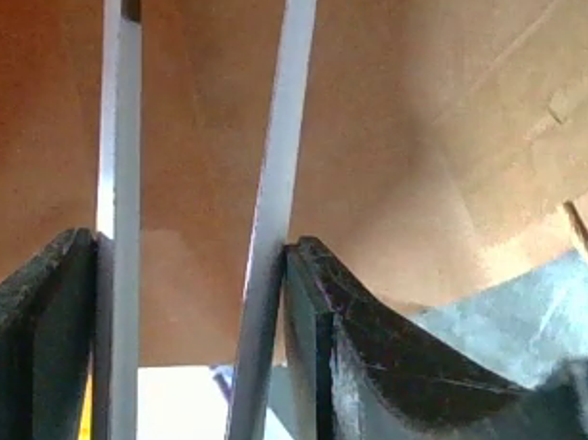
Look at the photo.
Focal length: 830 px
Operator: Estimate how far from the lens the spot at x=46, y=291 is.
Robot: 11.0 cm
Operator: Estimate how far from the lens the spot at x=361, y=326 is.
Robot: 9.8 cm
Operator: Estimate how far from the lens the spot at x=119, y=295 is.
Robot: 13.7 cm
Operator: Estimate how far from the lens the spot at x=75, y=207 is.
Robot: 24.6 cm
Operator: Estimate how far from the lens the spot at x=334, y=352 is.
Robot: 9.2 cm
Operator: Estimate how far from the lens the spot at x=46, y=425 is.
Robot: 10.2 cm
